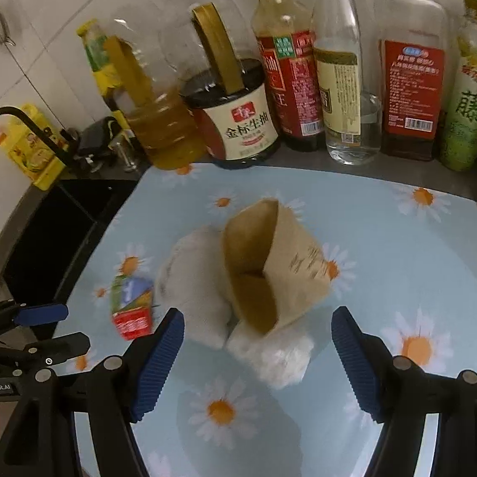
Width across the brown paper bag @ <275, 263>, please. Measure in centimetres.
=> roughly 6.6 cm
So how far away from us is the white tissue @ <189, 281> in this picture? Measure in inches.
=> The camera is 7.6 in from the white tissue @ <189, 281>.
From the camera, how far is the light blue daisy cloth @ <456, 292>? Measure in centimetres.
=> 16.9 cm from the camera.
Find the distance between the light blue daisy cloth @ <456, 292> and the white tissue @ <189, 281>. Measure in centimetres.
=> Just about 22.4 cm.
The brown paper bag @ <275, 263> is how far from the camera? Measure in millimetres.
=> I'd estimate 153 mm.
